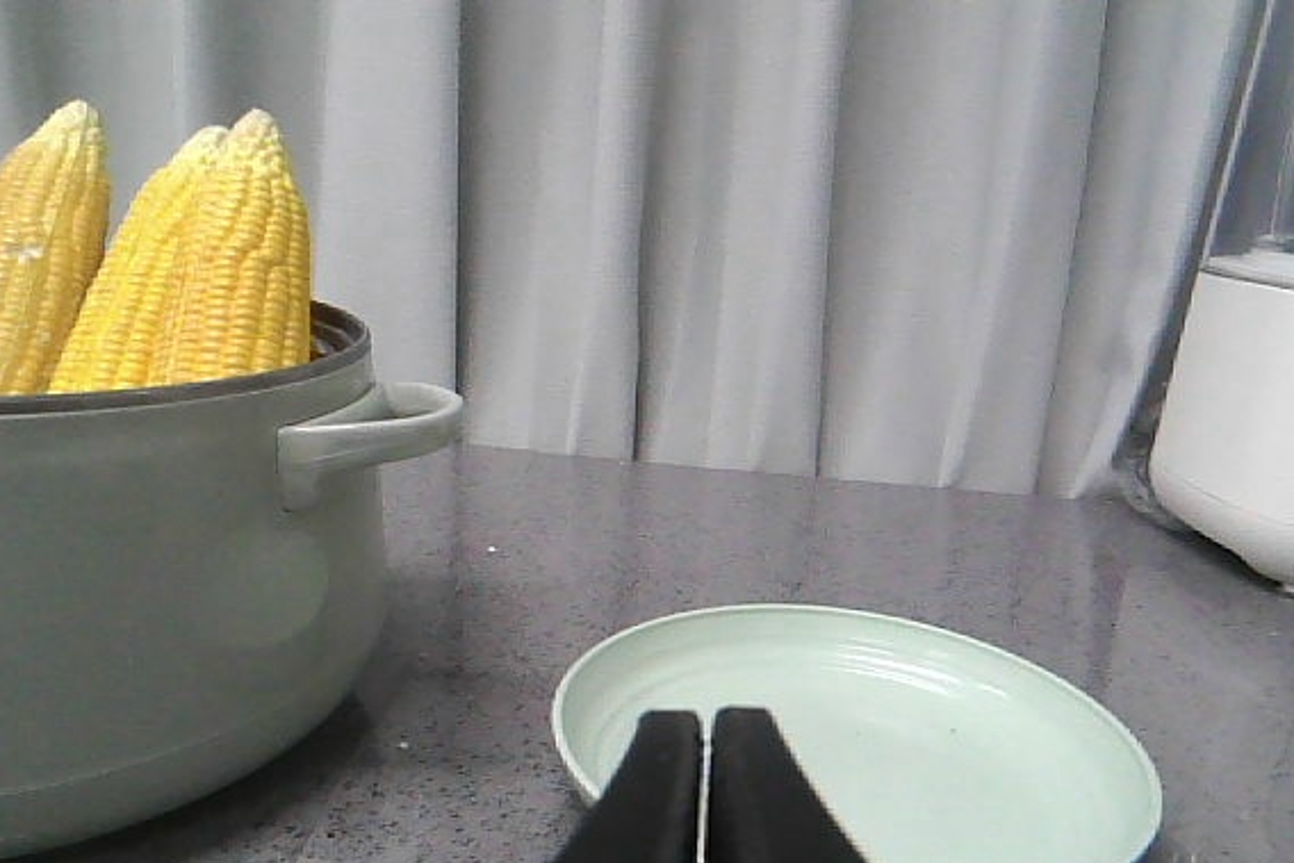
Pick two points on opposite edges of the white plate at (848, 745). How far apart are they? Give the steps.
Actual span ≈ 19.6 cm
Opposite edges: (595, 647), (1137, 857)
Span in pixels = √((1137 - 595)² + (857 - 647)²) = 581 px
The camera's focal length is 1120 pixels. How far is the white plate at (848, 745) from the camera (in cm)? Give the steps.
Distance from the camera = focal length × actual span / span in pixels = 1120 × 19.6 / 581 = 37.8 cm
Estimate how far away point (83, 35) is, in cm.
72.6
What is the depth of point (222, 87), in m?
0.711
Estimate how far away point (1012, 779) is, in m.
0.391
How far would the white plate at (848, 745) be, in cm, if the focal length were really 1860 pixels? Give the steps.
Distance from the camera = focal length × actual span / span in pixels = 1860 × 19.6 / 581 = 62.7 cm
